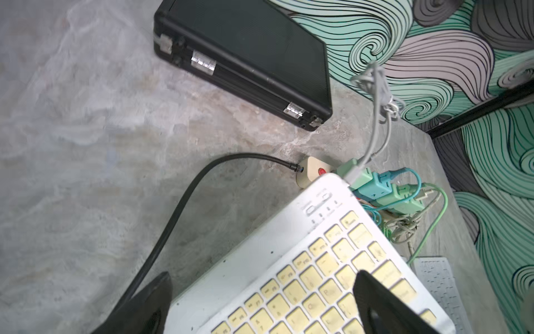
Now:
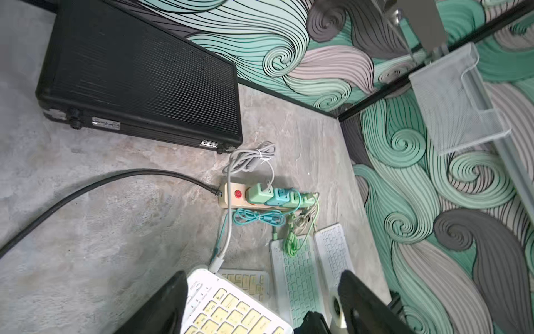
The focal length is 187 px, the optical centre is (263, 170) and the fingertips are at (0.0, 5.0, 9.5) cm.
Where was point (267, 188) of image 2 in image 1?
[363, 167]
